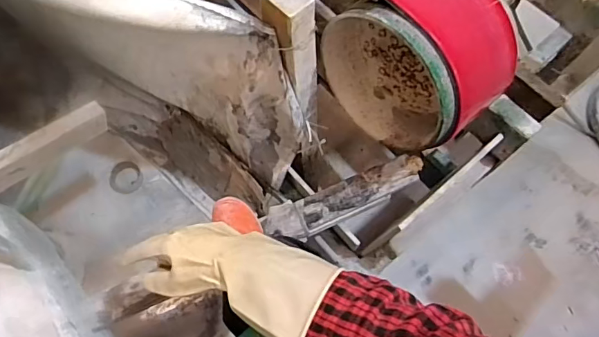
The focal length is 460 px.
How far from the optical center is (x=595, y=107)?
1547 mm

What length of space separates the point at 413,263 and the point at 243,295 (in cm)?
93.5

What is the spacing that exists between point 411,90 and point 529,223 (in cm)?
77.9

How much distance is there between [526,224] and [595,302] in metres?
0.25

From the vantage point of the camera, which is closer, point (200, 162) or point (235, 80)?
point (235, 80)

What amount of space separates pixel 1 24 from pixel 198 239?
1.33 meters

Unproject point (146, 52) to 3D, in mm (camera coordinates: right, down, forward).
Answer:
(-322, -244, 936)

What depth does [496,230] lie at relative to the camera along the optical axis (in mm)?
1351

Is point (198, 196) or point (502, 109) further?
point (198, 196)

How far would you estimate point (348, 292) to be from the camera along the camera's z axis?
416 millimetres

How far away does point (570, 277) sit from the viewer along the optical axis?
4.300ft

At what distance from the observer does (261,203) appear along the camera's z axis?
1.16m

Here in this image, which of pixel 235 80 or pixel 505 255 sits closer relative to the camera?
pixel 235 80

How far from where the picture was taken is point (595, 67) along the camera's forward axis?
1049 millimetres

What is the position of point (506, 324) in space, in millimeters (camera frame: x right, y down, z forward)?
(540, 407, 1260)

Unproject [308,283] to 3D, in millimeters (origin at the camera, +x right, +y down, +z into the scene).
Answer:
(7, 105, 427)

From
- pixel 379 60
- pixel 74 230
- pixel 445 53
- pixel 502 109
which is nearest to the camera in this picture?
pixel 445 53

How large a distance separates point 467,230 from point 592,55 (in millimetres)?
527

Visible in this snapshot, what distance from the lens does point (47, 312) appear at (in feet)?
2.50

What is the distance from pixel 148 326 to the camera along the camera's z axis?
1.14 meters

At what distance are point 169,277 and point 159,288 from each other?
0.93 inches

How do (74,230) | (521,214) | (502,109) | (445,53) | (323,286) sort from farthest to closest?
(521,214)
(74,230)
(502,109)
(445,53)
(323,286)

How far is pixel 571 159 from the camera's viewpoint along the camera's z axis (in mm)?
1465
